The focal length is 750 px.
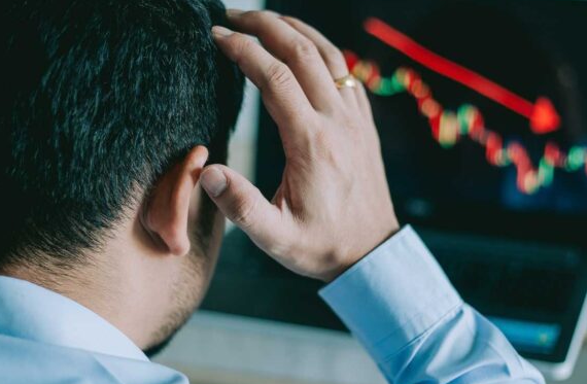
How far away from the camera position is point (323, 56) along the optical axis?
626 mm

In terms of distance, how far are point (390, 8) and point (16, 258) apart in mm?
773

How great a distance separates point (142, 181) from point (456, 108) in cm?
71

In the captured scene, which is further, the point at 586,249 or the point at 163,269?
the point at 586,249

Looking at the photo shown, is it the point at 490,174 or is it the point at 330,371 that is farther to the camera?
the point at 490,174

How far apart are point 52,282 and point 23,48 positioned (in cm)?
15

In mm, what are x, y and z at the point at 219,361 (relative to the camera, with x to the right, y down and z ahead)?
(-95, 220, 976)

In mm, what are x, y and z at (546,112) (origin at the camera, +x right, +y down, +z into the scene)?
(364, -114, 1085)

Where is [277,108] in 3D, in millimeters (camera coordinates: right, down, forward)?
(-12, -61, 548)

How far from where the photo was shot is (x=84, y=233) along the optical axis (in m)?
0.50

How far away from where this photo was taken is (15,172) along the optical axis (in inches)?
18.6

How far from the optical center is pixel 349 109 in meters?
0.60

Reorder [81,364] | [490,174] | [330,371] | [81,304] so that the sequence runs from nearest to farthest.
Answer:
[81,364]
[81,304]
[330,371]
[490,174]

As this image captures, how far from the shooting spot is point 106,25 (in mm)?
472

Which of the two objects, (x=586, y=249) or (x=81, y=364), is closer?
(x=81, y=364)

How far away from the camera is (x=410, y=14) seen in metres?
1.11

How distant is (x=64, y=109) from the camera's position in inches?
18.4

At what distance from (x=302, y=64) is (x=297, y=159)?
2.9 inches

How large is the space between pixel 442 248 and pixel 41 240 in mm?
725

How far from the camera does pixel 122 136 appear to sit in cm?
49

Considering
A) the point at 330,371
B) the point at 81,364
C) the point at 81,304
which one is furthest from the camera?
the point at 330,371

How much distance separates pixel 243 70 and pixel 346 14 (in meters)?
0.62

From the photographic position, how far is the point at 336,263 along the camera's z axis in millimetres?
607
